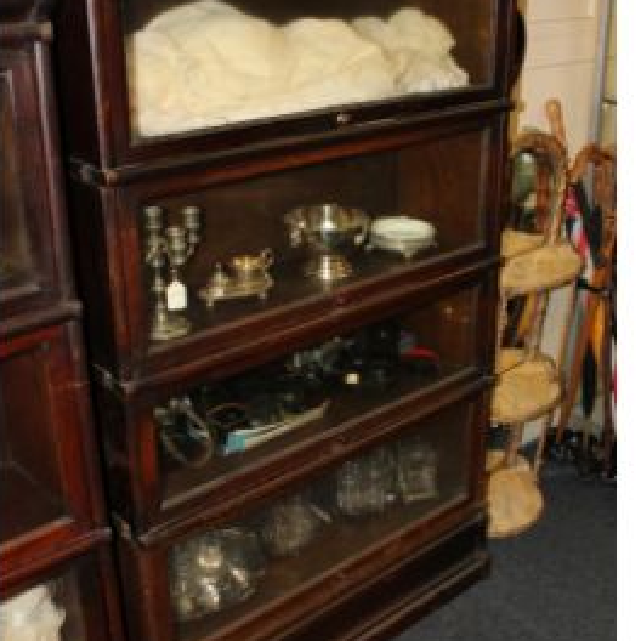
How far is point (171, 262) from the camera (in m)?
1.51
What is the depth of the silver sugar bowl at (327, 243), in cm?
178.8
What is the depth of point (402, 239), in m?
1.85
